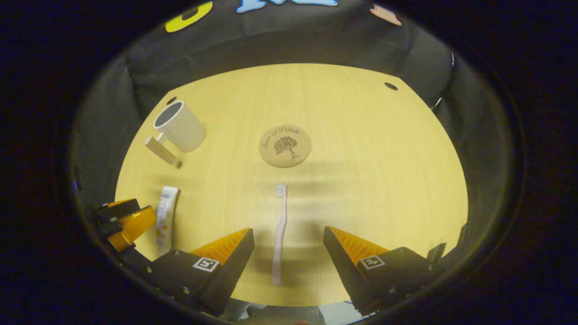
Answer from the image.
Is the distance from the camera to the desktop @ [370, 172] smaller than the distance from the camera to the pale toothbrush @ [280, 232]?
no
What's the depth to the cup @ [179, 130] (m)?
0.213 m, roughly.
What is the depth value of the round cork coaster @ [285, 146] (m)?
Maybe 0.258 m.
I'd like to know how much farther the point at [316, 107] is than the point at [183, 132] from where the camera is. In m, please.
My estimate is 0.089 m.
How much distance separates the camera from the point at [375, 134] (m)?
Looks like 0.266 m.
